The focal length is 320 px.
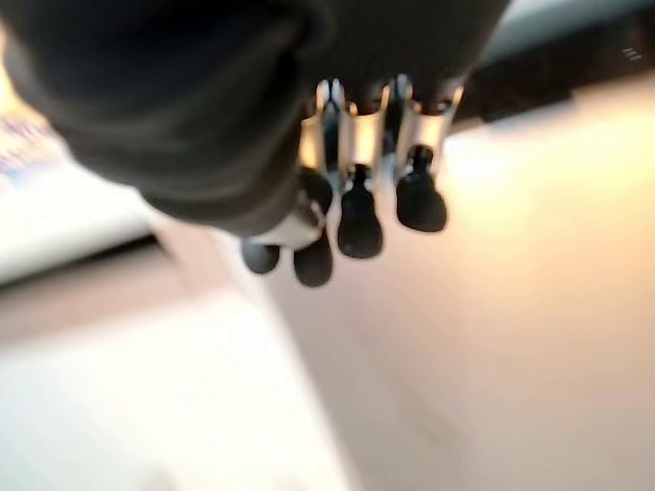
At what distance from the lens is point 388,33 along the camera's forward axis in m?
0.061

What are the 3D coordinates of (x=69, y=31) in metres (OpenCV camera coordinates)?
(-0.028, -0.027, 0.037)

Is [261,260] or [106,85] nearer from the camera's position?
[106,85]

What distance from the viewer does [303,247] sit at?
0.371ft

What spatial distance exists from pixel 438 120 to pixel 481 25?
5.0 cm

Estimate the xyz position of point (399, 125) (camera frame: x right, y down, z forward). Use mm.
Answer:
(34, -53, 125)

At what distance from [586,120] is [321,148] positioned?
23.8 centimetres

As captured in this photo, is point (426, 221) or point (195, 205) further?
point (426, 221)

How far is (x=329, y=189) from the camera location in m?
0.109

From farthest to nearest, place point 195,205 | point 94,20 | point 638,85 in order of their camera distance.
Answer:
point 638,85 > point 195,205 > point 94,20

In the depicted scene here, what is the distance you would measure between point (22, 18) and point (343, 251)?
9.3 cm

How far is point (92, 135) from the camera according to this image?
0.160 feet

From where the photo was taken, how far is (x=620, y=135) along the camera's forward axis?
0.232 metres

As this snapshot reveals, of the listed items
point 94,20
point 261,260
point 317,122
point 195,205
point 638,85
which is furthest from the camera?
point 638,85

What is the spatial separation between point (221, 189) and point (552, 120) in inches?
10.68

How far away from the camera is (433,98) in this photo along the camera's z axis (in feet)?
0.318

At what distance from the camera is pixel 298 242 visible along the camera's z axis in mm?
105

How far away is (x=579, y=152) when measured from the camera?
238 mm

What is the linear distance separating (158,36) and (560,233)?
0.303m

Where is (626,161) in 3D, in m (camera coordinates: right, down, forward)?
(0.231, -0.074, 0.237)

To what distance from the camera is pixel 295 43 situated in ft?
0.174

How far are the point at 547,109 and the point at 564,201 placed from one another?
69 mm
